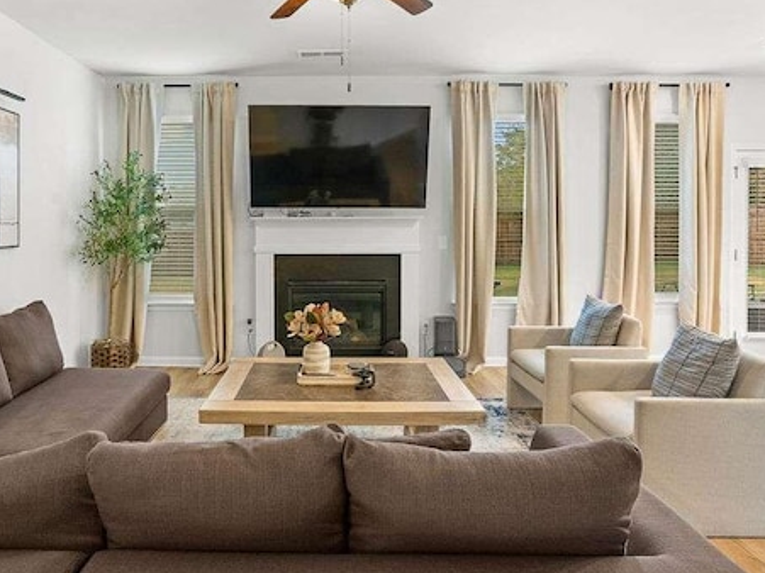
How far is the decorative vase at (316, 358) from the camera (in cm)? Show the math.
Edges: (316, 340), (316, 375)
True size ~ 19.9 cm
Size in the image = 375 - 340 = 35 px
Focal length ~ 670 px
Distance = focal length * true size / size in the image = 670 * 19.9 / 35 = 380.9 cm
